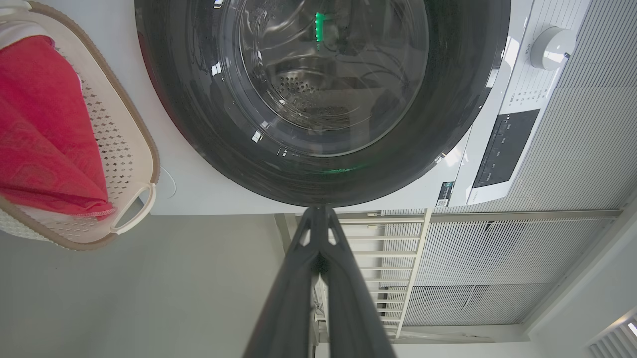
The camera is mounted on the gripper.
(1) Farther one, point (180, 18) or point (297, 125)?
Solution: point (297, 125)
(2) depth from camera for point (118, 275)
Solution: 20.4 in
(3) Of point (175, 139) and point (161, 309), which is a longer way from the camera?
Solution: point (161, 309)
(4) I'd like the distance from the camera to point (328, 167).
Solution: 18.5 in
(5) Depth reading at point (146, 303)?
Solution: 23.6 in
